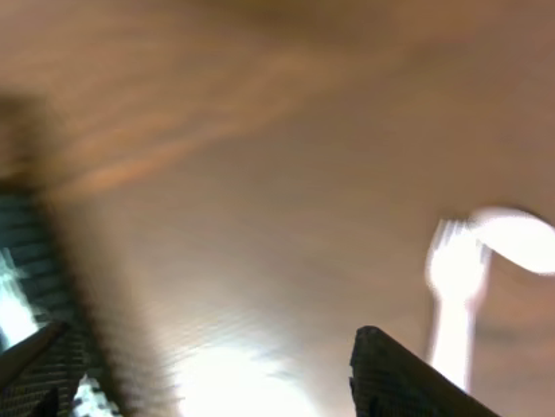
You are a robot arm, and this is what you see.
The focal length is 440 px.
### How far is the spot at column 417, row 213 from me, looking through this camera? Round it. Don't use digits.
thirty-two centimetres

### With the spot at column 27, row 390 as zero, what's the depth of the spot at column 452, row 330? Round it. Don't use digits.
twenty-six centimetres

### Judge whether the spot at column 476, row 254 lies more than 20 centimetres away from the camera.
yes

### How far from the camera would you say the spot at column 147, row 362 is? Round it. Don't use digits.
thirty-two centimetres

### Range to the spot at column 366, row 392? Round it. Don't use digits.
nine centimetres

### Where along the depth axis is the spot at column 512, row 357, counting from the camera? Round it. Don't use digits.
thirty-three centimetres

